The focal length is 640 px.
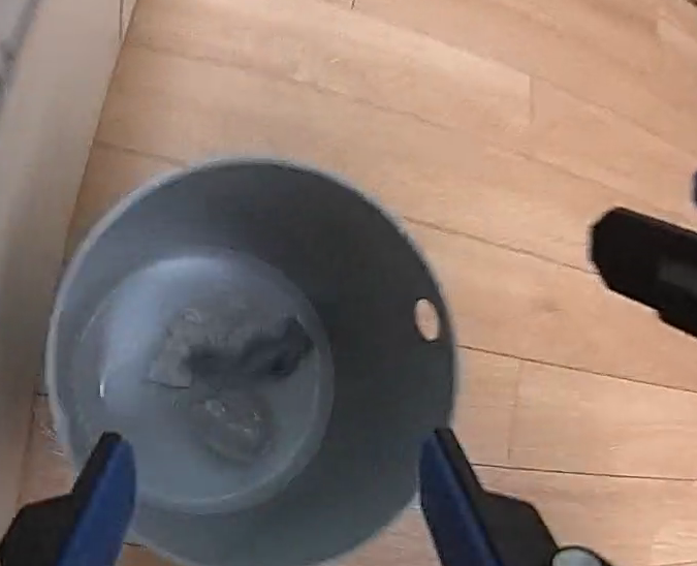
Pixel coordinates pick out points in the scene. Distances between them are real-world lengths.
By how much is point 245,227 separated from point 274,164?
167mm

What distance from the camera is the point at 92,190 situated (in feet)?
1.884

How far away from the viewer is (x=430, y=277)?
0.356m

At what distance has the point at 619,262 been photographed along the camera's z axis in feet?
0.416

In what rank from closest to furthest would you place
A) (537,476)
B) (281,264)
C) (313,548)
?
(313,548)
(281,264)
(537,476)

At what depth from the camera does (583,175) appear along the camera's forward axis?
795 millimetres

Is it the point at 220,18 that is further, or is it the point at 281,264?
the point at 220,18

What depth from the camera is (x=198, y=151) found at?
0.619 m

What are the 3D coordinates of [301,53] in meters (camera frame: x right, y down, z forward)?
(-0.049, -0.258, 0.679)

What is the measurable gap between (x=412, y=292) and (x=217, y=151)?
32.6cm

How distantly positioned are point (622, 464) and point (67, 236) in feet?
2.314

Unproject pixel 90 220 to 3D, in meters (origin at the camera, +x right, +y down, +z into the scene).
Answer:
(-0.245, -0.061, 0.569)

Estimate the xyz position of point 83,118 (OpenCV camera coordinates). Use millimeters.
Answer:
(-203, -129, 449)

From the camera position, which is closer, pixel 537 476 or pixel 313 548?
pixel 313 548

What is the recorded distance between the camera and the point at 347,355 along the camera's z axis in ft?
1.806

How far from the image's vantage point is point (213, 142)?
626mm

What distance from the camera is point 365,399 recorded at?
0.503m

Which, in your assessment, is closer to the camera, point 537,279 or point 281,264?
point 281,264

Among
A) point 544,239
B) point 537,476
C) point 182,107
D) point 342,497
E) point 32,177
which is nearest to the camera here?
point 32,177

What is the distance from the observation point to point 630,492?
2.438 feet

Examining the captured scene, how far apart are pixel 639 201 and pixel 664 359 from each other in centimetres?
22.0

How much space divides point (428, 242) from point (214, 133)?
256 millimetres

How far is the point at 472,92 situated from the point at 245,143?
29.9 centimetres
